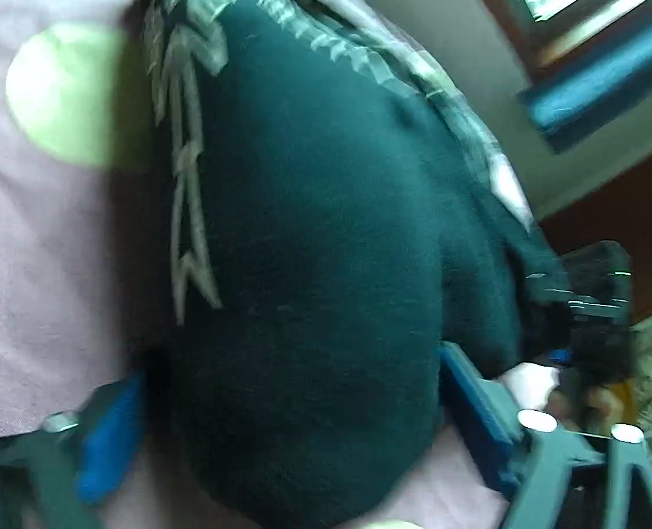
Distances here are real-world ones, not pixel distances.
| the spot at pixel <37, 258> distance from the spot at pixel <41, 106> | 7 centimeters |
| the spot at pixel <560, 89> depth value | 86 centimeters |
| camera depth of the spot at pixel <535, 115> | 94 centimeters |
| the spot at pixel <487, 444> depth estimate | 8 centimeters |
